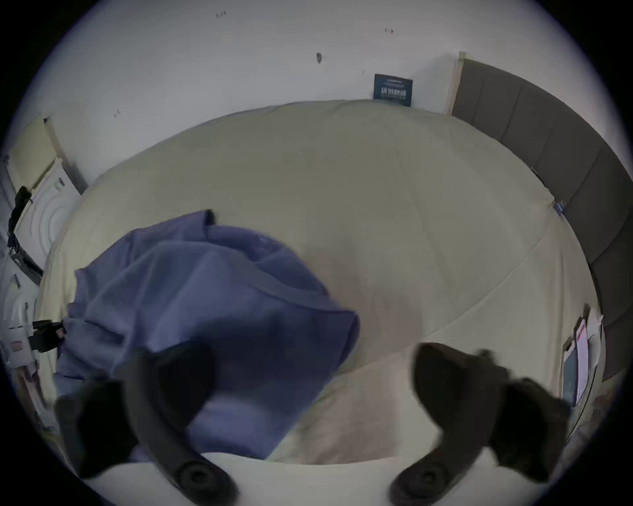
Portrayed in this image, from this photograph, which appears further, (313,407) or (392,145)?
(392,145)

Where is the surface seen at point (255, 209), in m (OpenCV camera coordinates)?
(-0.070, -0.051, 0.205)

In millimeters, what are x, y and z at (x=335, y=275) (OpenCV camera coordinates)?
(15, 18, 155)

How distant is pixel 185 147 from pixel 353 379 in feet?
2.038

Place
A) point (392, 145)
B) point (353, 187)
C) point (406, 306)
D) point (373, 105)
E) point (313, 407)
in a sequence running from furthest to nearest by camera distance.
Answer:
point (373, 105) → point (392, 145) → point (353, 187) → point (406, 306) → point (313, 407)

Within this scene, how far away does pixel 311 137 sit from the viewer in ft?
1.029

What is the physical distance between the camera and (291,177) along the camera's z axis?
9.25 inches

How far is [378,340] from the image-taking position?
12.4cm

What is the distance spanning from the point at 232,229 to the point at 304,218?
7.5 cm

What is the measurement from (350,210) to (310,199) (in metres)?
0.049

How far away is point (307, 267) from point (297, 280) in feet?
0.053

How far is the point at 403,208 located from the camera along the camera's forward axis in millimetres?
193

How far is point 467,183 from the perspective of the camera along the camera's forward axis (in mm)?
216

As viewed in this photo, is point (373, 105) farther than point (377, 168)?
Yes

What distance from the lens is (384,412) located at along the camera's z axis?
95mm

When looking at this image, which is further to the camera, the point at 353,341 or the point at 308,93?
the point at 308,93

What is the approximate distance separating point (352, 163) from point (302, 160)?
7.5 cm

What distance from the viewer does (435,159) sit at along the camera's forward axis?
254 millimetres

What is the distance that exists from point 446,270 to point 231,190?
0.897 ft

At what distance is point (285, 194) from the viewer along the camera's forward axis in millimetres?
216

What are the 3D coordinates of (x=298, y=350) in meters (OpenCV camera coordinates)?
(-0.011, 0.059, 0.104)

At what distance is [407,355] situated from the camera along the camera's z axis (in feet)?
0.380

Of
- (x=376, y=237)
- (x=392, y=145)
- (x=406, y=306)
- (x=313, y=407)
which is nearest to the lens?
(x=313, y=407)
